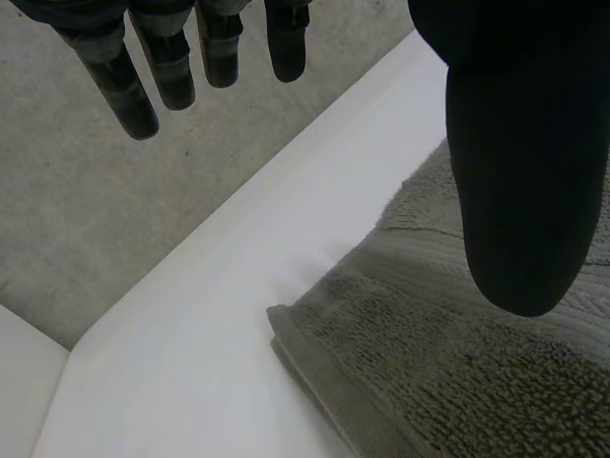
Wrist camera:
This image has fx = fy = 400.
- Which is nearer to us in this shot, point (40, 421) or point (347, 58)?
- point (40, 421)
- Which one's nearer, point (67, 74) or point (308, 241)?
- point (308, 241)
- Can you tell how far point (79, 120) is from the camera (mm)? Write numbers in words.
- five hundred seventy-five millimetres
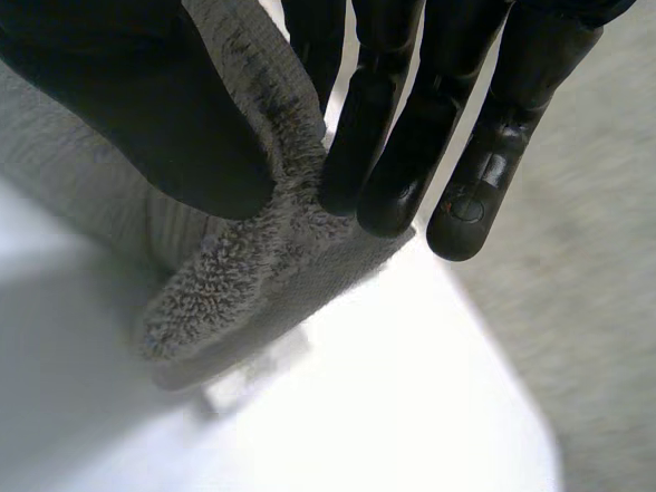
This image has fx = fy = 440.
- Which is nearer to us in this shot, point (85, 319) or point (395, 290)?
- point (85, 319)
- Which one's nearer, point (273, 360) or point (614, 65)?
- point (273, 360)
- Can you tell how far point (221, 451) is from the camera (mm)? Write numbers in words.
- one hundred eighty-nine millimetres
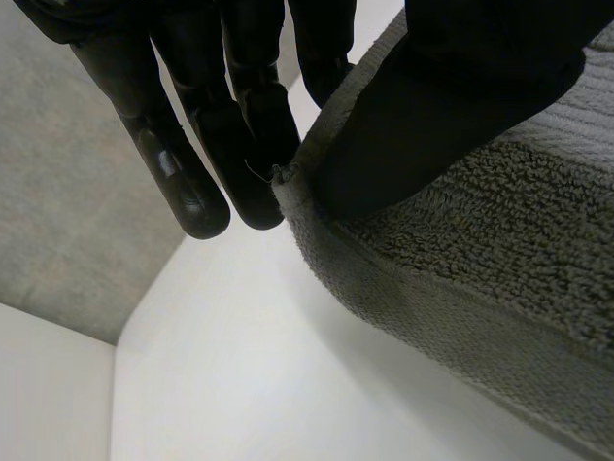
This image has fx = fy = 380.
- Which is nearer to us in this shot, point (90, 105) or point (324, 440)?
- point (324, 440)
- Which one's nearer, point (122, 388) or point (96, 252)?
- point (122, 388)
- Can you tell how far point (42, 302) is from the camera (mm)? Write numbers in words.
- five hundred thirty-seven millimetres
